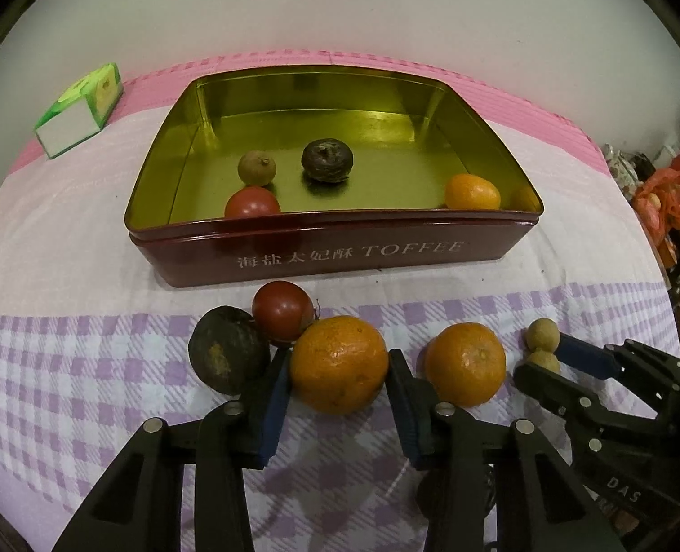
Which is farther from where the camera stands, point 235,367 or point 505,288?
point 505,288

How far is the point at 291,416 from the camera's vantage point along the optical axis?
0.380ft

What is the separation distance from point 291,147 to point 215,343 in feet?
0.536

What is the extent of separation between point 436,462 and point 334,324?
6.3 centimetres

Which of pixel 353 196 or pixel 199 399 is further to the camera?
pixel 353 196

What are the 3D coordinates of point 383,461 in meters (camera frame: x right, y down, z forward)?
(0.021, 0.089, 0.110)

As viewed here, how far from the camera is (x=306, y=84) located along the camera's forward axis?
0.203m

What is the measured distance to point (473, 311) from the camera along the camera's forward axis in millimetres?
153

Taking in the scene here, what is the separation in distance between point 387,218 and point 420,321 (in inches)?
2.48

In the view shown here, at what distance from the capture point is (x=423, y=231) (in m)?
0.129

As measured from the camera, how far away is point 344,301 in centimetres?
14.6

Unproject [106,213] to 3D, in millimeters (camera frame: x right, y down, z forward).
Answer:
(-180, -50, 153)

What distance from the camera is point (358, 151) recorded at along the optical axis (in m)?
0.207

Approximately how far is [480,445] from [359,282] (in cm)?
10.7

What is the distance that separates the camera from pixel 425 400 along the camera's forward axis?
0.081 m

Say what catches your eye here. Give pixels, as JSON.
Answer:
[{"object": "counter", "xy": [67, 258]}]

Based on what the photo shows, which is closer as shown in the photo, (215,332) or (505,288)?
(215,332)

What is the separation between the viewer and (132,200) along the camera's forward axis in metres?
0.101
